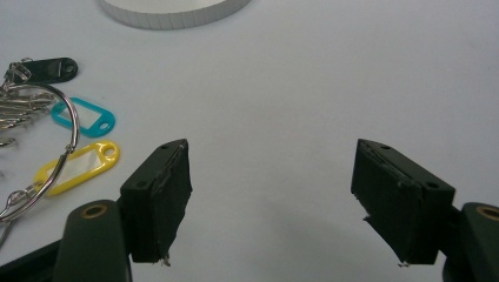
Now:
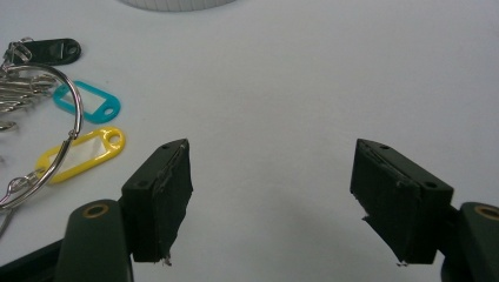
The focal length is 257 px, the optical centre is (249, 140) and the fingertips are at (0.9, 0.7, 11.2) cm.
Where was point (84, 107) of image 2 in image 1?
[80, 123]
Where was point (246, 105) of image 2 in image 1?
[237, 115]
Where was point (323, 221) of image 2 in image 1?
[316, 226]
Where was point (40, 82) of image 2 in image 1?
[39, 100]
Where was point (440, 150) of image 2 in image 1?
[420, 155]
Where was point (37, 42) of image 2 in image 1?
[35, 62]
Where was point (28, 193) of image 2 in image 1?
[27, 205]
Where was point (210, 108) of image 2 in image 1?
[201, 120]
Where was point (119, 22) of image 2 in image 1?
[114, 41]
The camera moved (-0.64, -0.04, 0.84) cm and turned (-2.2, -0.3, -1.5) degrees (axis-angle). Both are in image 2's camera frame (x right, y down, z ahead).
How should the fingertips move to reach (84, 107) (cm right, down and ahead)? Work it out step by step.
Match in image 1: (80, 123)
Lens distortion: small
Without the rotation = (80, 123) rotated by (2.2, 0.3, 1.5) degrees = (82, 109)
Shift in x = 82 - 84 = -2 px, too small to triangulate
Estimated depth ≈ 16.4 cm
Right of the camera = (x - centre x) * depth / focal length = (84 - 249) * 16.4 / 257 = -10.5 cm
Down from the camera = (y - centre y) * depth / focal length = (107 - 140) * 16.4 / 257 = -2.1 cm
From the fingertips = (right, down, depth) - fingertips = (-10.5, -2.1, 16.4) - (0.9, 0.7, 11.2) = (-11.4, -2.8, 5.2) cm
Would the fingertips close on that exact spot? no
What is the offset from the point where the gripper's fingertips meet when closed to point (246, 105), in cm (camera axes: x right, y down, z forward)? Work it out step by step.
Match in image 1: (237, 115)
Lens distortion: small
Without the rotation = (237, 115) rotated by (2.2, 0.3, 1.5) degrees = (239, 105)
Shift in x = 239 - 246 = -7 px, too small to triangulate
Estimated depth ≈ 16.8 cm
Right of the camera = (x - centre x) * depth / focal length = (246 - 249) * 16.8 / 257 = -0.2 cm
Down from the camera = (y - centre y) * depth / focal length = (105 - 140) * 16.8 / 257 = -2.3 cm
From the fingertips = (right, down, depth) - fingertips = (-0.2, -2.3, 16.8) - (0.9, 0.7, 11.2) = (-1.1, -3.0, 5.6) cm
Would the fingertips close on that exact spot? no
